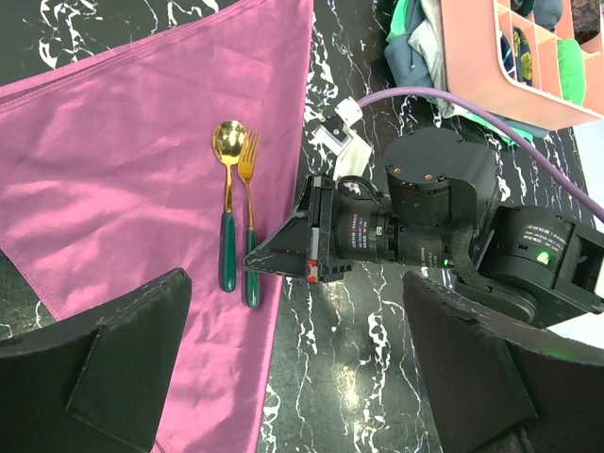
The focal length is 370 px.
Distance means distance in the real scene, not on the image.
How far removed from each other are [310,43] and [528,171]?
452 millimetres

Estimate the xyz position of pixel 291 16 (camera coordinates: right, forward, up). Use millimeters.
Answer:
(-16, 465, 272)

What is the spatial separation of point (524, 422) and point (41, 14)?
18.48 inches

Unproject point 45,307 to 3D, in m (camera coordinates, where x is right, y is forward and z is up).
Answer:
(-0.223, 0.315, -0.067)

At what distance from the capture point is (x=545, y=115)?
0.551 metres

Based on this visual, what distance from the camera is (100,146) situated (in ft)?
1.152

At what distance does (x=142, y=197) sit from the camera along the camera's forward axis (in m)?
0.360

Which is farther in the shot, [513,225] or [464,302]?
[513,225]

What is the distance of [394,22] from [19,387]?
604 mm

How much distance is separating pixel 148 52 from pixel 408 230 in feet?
1.059

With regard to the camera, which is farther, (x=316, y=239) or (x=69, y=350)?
(x=316, y=239)

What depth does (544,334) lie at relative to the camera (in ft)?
0.281

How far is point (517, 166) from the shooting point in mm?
639

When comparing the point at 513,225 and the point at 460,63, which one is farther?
the point at 460,63

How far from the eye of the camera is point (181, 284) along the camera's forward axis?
0.134 meters

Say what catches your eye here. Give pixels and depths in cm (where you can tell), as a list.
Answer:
- spoon [227,203]: 39.5 cm
- purple cable [454,99]

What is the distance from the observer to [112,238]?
0.344 meters

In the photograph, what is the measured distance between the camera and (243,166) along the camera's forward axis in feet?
1.331
